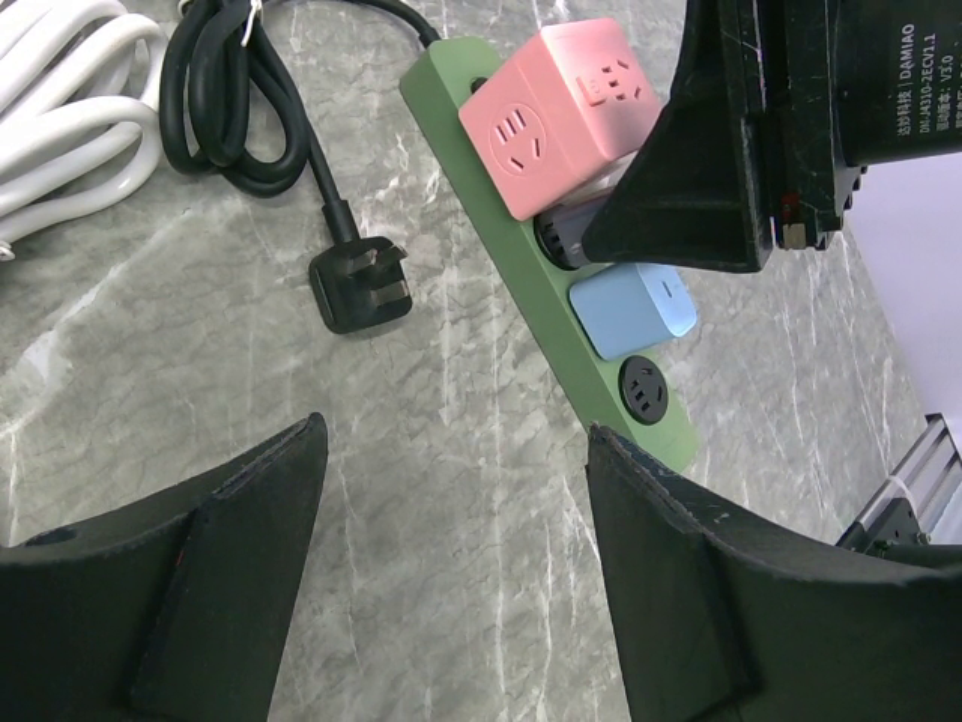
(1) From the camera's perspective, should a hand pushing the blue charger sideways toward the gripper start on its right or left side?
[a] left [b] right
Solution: b
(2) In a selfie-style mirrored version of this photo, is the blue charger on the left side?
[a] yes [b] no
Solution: a
